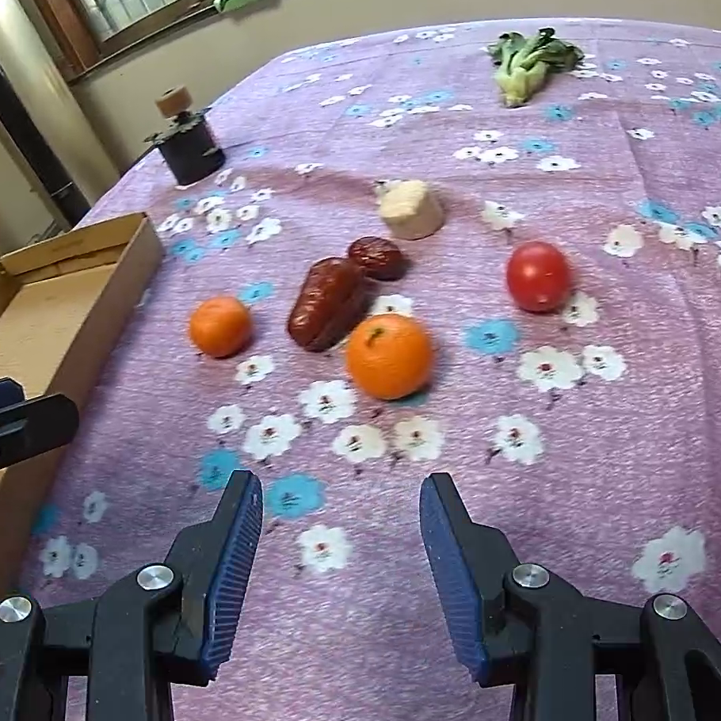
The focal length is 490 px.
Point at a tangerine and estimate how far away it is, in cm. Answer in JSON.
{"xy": [391, 348], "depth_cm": 18.8}
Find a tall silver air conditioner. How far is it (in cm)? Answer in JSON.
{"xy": [29, 97], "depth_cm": 142.0}
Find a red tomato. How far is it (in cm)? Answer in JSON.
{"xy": [540, 280], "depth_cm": 19.1}
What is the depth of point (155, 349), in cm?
28.3
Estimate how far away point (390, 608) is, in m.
0.15
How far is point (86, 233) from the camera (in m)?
0.36
